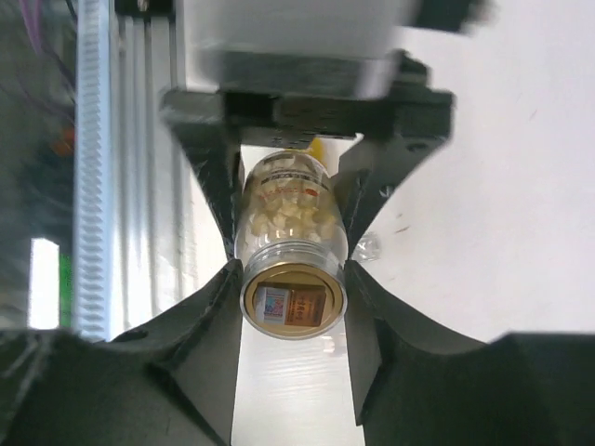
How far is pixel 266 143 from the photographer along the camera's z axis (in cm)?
19.7

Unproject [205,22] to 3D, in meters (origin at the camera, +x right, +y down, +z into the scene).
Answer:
(-0.017, -0.037, 0.065)

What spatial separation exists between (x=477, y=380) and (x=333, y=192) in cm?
14.2

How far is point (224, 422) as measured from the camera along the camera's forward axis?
0.344 feet

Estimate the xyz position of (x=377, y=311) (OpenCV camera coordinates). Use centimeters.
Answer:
(2.0, 2.2, 9.2)

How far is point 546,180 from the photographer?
41.9cm

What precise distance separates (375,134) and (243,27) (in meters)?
0.09

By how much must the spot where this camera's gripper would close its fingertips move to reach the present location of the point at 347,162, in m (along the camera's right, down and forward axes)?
(0.027, -0.051, 0.041)

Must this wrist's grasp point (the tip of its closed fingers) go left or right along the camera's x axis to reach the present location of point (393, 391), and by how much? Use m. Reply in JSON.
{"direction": "right", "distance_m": 0.021}

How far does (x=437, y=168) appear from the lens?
417 millimetres

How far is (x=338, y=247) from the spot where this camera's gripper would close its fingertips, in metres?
0.02

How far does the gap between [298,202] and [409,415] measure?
0.10 meters

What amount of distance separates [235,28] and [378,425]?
3.63 inches

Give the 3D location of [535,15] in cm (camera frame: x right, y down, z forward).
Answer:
(29.7, -26.4, 44.9)

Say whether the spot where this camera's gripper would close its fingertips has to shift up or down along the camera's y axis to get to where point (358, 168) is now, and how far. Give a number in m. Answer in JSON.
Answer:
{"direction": "up", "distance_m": 0.043}

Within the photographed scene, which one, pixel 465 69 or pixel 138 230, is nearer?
pixel 138 230

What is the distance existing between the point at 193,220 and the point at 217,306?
320mm

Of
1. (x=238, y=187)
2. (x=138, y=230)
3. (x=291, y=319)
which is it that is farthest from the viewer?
(x=138, y=230)

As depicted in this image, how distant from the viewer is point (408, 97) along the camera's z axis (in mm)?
122

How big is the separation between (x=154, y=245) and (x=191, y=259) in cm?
4.4

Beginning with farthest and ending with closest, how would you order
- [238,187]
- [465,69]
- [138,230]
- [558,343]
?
[465,69] > [138,230] > [238,187] > [558,343]

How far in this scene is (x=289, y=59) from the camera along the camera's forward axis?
0.07 meters

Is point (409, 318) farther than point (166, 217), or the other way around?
point (166, 217)

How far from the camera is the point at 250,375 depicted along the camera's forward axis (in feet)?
1.24

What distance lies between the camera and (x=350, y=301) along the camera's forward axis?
0.13 metres

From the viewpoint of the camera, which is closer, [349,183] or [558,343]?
[558,343]

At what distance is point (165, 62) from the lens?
0.42 m
